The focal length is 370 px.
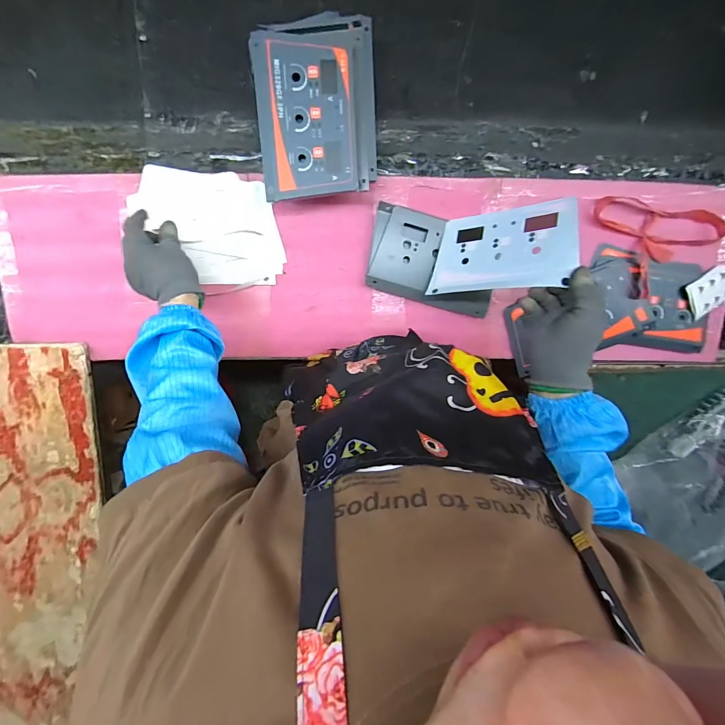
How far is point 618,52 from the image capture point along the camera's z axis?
0.540 m

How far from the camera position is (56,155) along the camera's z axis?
21.57 inches

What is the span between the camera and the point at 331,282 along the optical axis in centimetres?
58.4

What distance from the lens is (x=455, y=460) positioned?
25.9 centimetres

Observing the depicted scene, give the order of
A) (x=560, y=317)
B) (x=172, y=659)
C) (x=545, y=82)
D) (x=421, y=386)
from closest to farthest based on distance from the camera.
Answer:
(x=172, y=659)
(x=421, y=386)
(x=560, y=317)
(x=545, y=82)

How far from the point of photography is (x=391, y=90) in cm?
53.2

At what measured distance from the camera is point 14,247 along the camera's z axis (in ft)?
1.877

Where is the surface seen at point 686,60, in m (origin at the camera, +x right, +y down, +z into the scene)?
(0.526, -0.491, 0.571)

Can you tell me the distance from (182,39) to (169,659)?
0.722 m

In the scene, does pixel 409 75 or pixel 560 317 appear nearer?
pixel 560 317

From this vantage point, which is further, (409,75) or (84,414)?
(84,414)

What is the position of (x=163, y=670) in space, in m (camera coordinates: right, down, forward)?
(-0.091, 0.141, 0.174)

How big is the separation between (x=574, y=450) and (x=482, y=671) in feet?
1.216

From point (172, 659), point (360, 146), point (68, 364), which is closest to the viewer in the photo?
point (172, 659)

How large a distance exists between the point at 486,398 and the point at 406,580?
0.628 feet

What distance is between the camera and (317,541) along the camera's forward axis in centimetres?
21.7

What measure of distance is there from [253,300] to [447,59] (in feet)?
1.531

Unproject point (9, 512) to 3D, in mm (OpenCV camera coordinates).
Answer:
(-609, 257, 649)

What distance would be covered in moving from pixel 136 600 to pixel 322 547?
0.108m

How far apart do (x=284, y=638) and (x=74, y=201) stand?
0.664 metres

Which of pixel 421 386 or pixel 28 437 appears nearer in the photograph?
pixel 421 386

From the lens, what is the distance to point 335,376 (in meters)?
0.427

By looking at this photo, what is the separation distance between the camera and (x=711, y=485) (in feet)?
2.134
